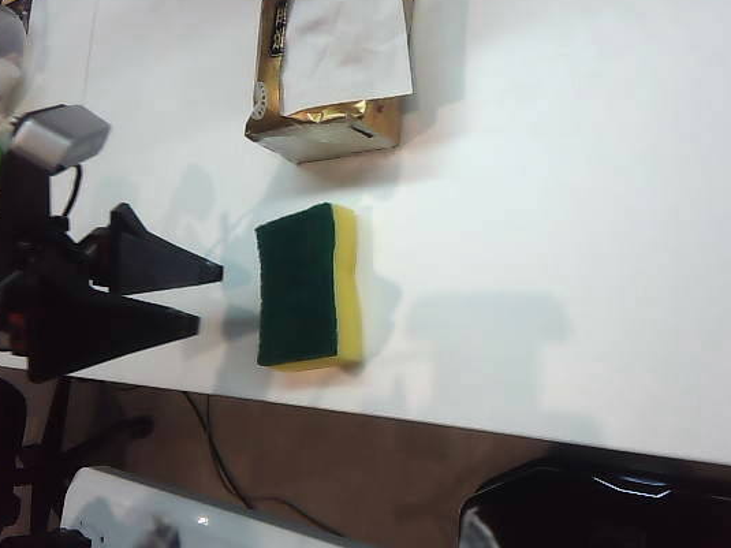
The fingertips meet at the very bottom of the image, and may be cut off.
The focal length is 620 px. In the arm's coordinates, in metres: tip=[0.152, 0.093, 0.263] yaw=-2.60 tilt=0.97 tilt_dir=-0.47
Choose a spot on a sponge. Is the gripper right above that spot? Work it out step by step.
Sponge: at (308, 248)
Where the gripper would land: (694, 469)
Gap right in the picture: about -0.216 m
Gap up in the picture: about 0.130 m
Picture right, in the arm's axes = (cos(yaw), sin(yaw)) = (cos(-2.60), sin(-2.60)) = (-0.857, -0.516)
Picture up, in the arm's axes = (-sin(yaw), cos(yaw)) = (0.516, -0.857)
Move = gap right * picture right + gap up * picture up = -0.216 * (-0.857, -0.516) + 0.130 * (0.516, -0.857) = (0.252, 0.000) m
Goal = tip + move = (0.152, 0.093) + (0.252, 0.000) = (0.404, 0.093) m
Distance to move = sqrt(0.252^2 + 0.000^2) = 0.252 m
Lined up (within 0.02 m)? 0.252 >= 0.02, so no
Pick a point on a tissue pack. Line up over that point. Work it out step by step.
Tissue pack: at (350, 127)
Where the gripper would land: (694, 469)
Gap right in the picture: about -0.168 m
Gap up in the picture: about 0.196 m
Picture right, in the arm's axes = (cos(yaw), sin(yaw)) = (cos(-2.60), sin(-2.60)) = (-0.857, -0.516)
Picture up, in the arm's axes = (-sin(yaw), cos(yaw)) = (0.516, -0.857)
Move = gap right * picture right + gap up * picture up = -0.168 * (-0.857, -0.516) + 0.196 * (0.516, -0.857) = (0.245, -0.081) m
Goal = tip + move = (0.152, 0.093) + (0.245, -0.081) = (0.397, 0.012) m
Distance to move = sqrt(0.245^2 + (-0.081)^2) = 0.258 m
Lined up before the move (within 0.02 m)? 0.258 >= 0.02, so no
